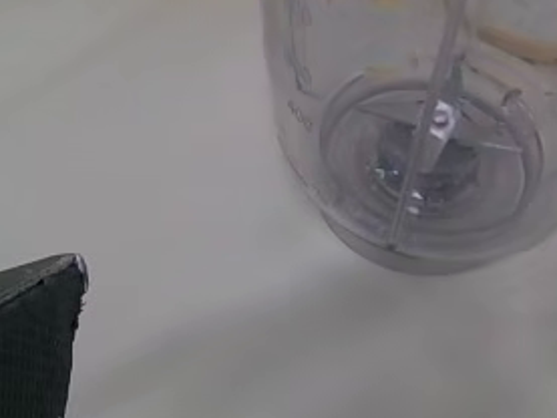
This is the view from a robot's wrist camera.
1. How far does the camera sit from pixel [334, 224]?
approximately 250 mm
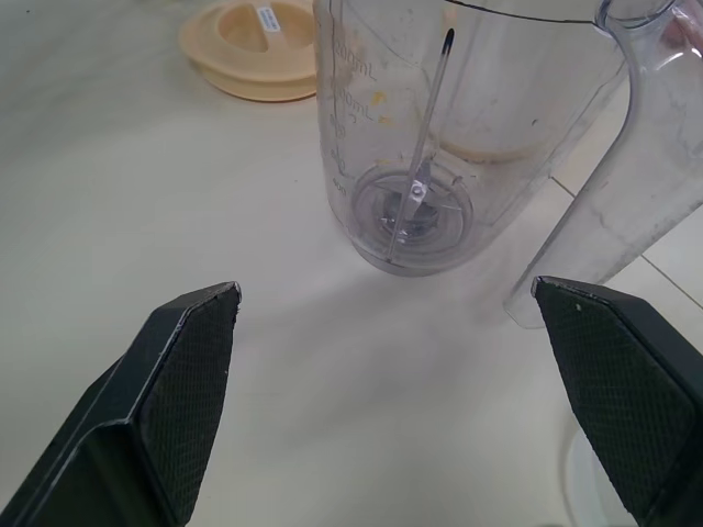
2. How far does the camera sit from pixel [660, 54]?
approximately 97 mm
